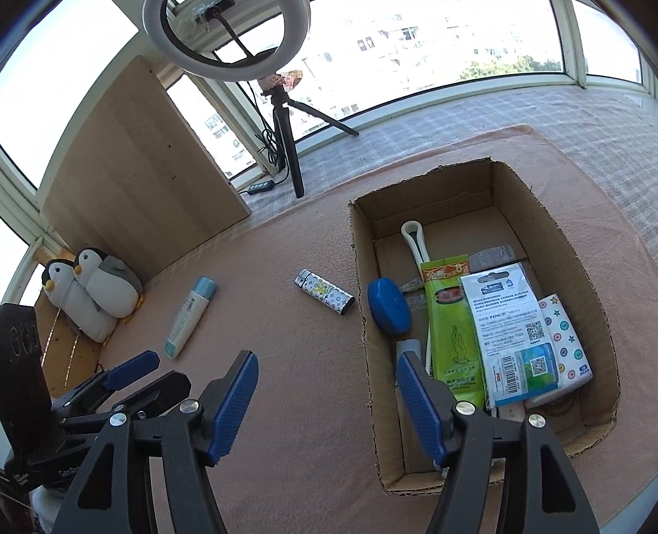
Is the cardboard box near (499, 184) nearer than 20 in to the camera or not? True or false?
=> true
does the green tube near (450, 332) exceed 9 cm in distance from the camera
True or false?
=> true
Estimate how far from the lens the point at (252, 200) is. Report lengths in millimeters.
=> The point at (252, 200) sits about 525 mm away.
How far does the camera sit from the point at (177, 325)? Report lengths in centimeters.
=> It's 35.5 cm away.
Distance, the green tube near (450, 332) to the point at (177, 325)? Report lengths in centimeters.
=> 37.5 cm
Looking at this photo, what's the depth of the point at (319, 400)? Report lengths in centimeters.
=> About 22.5 cm from the camera.
